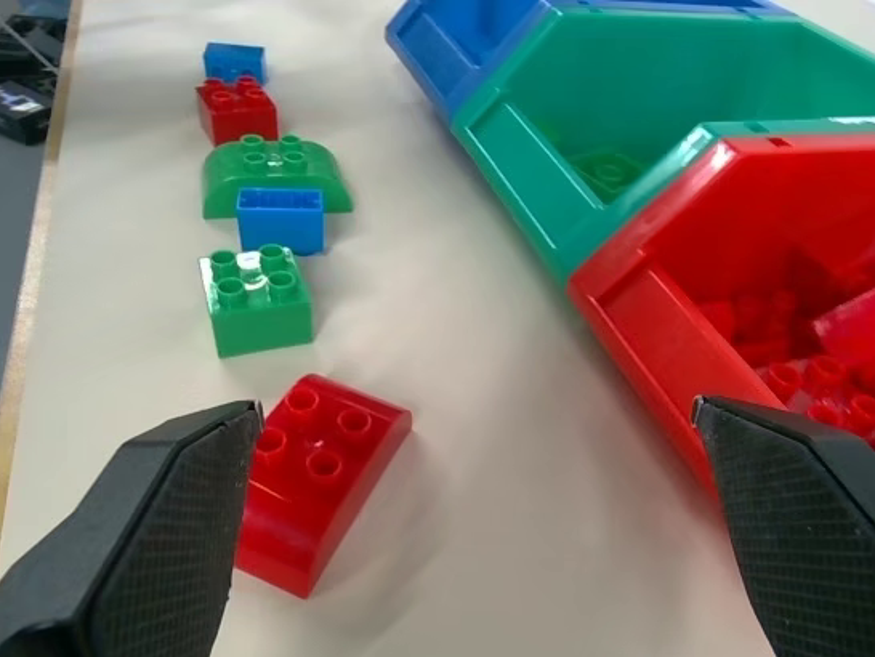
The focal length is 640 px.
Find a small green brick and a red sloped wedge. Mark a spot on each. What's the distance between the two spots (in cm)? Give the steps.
Small green brick: pixel (262, 298), depth ≈ 21.0 cm
Red sloped wedge: pixel (319, 483), depth ≈ 15.9 cm
Difference across the image ≈ 6.0 cm
Depth difference = 21.0 - 15.9 = 5.1 cm
Total distance = √(difference across the image² + depth difference²) = √(6.0² + 5.1²) = 7.9 cm
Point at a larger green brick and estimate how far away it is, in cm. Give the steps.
Position in the image: (278, 175)
Edges: (202, 179), (340, 171)
Apparent size = √((340 - 202)² + (179 - 171)²) = 138 px
Actual size ≈ 5.8 cm
Distance from the camera = focal length · actual size / apparent size = 640 · 5.8 / 138 = 26.9 cm
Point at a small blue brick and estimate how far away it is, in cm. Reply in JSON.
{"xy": [281, 218], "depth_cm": 24.1}
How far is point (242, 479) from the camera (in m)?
0.094
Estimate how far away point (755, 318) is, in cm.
21.9
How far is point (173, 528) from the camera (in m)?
0.070
